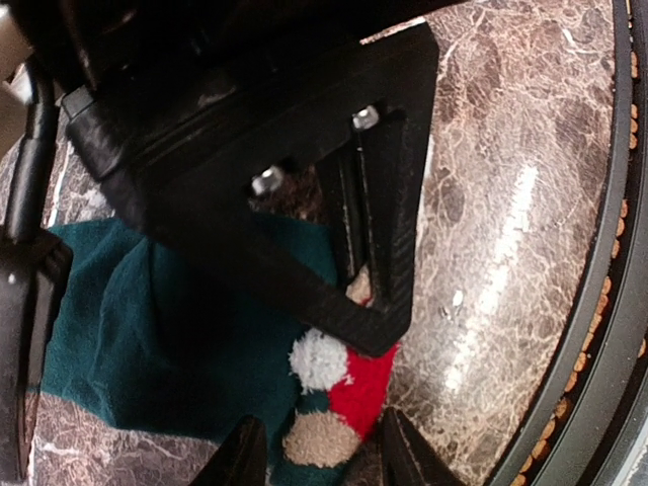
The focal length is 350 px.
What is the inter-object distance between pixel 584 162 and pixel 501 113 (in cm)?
3.8

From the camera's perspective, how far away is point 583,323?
9.5 centimetres

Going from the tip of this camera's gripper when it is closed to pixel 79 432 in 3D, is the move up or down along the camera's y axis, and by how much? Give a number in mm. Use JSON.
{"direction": "down", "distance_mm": 38}

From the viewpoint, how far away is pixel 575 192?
4.03 inches

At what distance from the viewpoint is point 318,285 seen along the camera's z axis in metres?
0.068

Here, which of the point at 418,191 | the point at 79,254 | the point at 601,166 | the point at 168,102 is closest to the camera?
the point at 168,102

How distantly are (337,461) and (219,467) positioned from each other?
4.0 cm

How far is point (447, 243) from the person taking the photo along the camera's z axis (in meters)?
0.109

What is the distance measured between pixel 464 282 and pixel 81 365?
0.516 feet

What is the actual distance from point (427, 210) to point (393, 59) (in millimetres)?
66

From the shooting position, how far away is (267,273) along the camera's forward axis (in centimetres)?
5.7

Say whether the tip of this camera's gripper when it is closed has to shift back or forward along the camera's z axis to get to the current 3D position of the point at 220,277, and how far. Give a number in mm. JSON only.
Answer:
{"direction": "back", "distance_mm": 38}

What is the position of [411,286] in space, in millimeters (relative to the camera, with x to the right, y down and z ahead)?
(25, 11, 88)

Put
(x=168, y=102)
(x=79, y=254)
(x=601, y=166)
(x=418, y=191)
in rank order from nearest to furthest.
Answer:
(x=168, y=102) → (x=418, y=191) → (x=601, y=166) → (x=79, y=254)

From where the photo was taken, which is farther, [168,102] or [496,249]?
[496,249]

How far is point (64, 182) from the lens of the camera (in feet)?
0.469

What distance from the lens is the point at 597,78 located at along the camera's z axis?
0.106 meters

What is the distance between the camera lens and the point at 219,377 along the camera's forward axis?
4.28 inches

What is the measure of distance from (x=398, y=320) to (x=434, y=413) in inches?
1.61

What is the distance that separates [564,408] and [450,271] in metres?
0.071

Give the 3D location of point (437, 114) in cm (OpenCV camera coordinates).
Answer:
(4.4, -4.7, 11.6)

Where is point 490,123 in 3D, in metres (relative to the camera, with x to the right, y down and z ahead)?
(0.064, -0.045, 0.112)

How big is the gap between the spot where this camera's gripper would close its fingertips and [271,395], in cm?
2.4

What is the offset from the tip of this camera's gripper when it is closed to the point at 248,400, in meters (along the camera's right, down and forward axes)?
(-0.025, 0.001, 0.018)

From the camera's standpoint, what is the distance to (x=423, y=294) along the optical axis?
0.353 ft

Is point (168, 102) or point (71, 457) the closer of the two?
point (168, 102)
